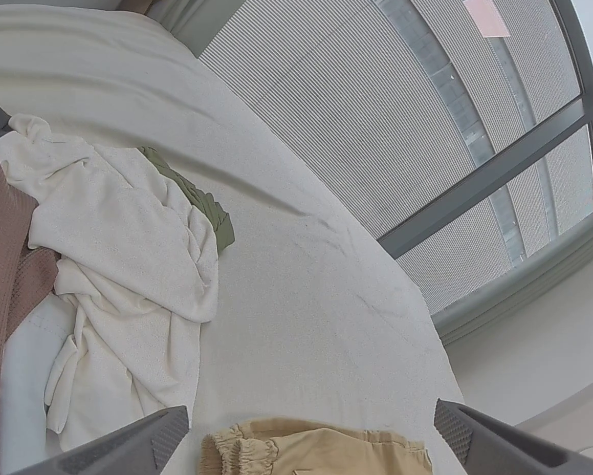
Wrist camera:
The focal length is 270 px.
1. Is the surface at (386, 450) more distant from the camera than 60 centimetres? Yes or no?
no
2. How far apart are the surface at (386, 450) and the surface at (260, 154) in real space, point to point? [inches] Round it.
roughly 27 inches
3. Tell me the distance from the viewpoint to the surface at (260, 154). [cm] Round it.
roughly 69 centimetres
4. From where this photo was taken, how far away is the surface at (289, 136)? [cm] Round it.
roughly 119 centimetres
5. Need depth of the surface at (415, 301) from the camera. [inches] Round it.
roughly 48 inches
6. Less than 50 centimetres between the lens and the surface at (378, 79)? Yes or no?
no
